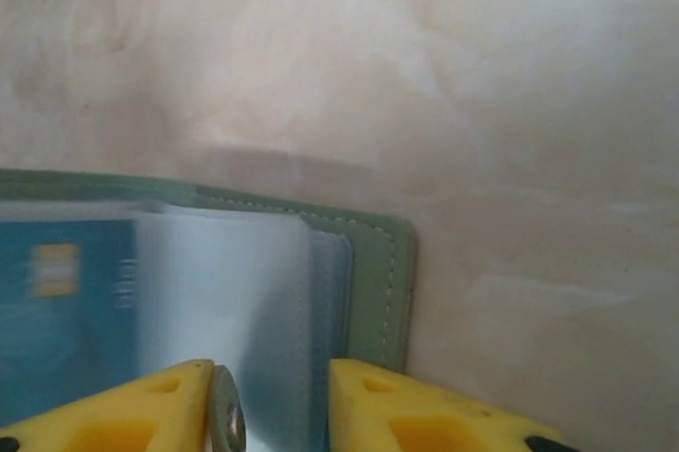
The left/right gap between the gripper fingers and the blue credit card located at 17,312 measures 5.1cm left.
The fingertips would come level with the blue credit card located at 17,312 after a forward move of 1.2cm.
